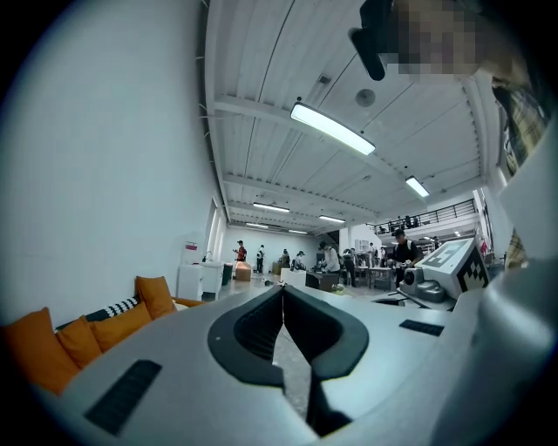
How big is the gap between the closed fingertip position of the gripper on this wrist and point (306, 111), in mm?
1558

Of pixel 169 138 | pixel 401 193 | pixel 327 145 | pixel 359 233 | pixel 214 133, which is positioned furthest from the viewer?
pixel 359 233

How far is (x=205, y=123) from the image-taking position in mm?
1477

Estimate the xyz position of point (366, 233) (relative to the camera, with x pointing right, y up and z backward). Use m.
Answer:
(3.188, -0.404, -4.331)

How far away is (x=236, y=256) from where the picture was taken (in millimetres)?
4515

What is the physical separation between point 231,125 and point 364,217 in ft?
15.631

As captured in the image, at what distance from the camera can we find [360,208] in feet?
13.238

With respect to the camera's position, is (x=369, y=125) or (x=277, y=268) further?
(x=277, y=268)

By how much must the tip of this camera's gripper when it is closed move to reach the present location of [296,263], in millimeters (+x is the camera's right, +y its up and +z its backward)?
(591, -1387, -4410)

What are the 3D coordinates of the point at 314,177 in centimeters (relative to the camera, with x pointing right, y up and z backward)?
(77.9, 103.9, -284.3)

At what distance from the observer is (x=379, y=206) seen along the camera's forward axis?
148.58 inches

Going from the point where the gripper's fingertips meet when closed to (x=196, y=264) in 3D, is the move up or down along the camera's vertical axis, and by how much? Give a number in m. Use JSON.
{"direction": "down", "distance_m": 0.515}

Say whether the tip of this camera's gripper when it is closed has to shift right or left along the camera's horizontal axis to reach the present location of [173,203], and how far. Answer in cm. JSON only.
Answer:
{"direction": "left", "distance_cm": 117.8}

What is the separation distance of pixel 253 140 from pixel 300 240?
400.9 centimetres

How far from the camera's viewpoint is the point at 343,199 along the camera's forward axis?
147.01 inches

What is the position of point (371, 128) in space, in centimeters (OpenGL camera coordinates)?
(130.4, 134.5, -140.3)

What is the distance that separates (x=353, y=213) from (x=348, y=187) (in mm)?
1598

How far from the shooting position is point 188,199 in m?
1.621

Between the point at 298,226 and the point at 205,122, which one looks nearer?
the point at 205,122

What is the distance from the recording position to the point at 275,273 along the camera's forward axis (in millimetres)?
4631

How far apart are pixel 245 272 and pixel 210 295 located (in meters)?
2.139

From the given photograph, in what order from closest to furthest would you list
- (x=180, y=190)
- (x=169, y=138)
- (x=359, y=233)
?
1. (x=169, y=138)
2. (x=180, y=190)
3. (x=359, y=233)

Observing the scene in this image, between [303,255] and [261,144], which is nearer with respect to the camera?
[261,144]

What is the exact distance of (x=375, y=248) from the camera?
167.48 inches

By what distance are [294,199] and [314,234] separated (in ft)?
6.326

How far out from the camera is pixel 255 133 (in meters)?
1.805

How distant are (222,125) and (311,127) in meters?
1.301
